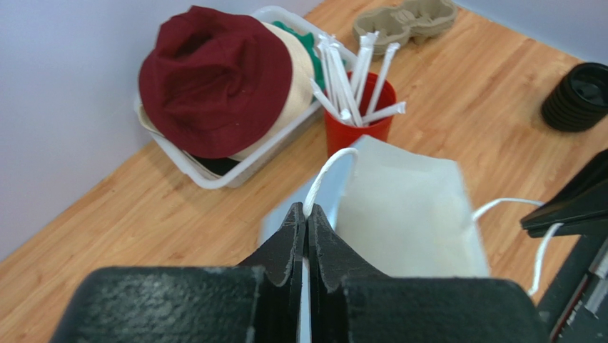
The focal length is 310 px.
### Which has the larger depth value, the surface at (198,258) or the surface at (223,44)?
surface at (198,258)

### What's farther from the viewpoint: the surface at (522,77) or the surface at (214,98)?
surface at (522,77)

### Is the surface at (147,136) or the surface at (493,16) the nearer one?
surface at (147,136)

